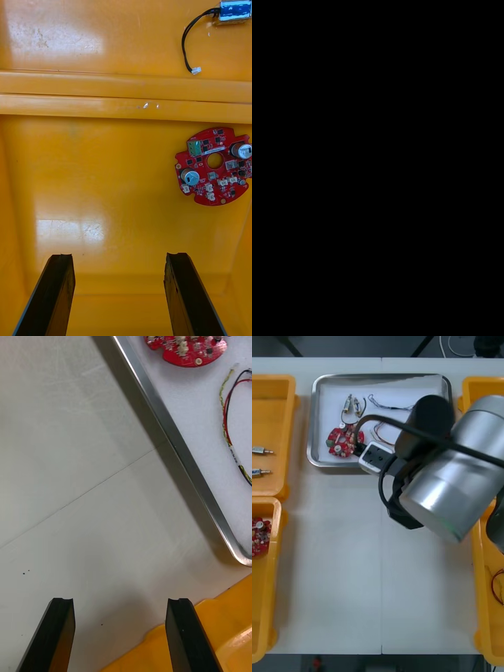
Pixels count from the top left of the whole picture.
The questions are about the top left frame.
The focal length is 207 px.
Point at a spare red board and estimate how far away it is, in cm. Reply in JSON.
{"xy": [215, 165], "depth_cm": 24.0}
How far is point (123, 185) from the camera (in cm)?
24.8
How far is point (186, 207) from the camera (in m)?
0.260
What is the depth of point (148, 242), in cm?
27.7
